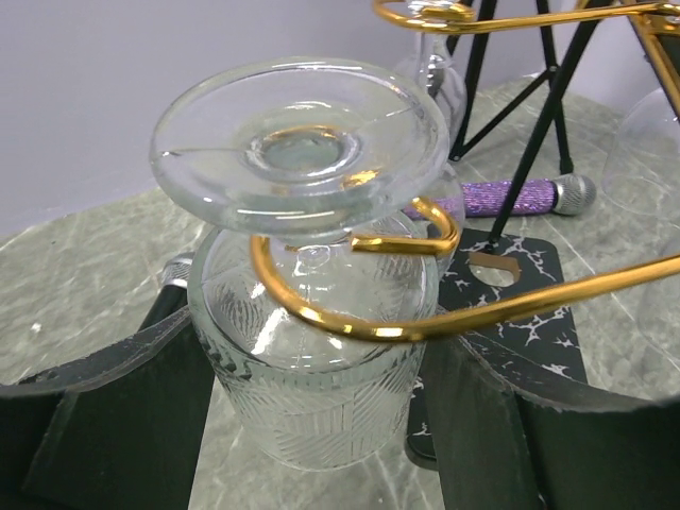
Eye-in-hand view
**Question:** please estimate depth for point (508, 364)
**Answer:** 3.4 in

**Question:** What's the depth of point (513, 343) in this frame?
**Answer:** 14.1 in

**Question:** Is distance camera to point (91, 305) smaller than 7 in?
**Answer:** no

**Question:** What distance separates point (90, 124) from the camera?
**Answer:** 18.7 in

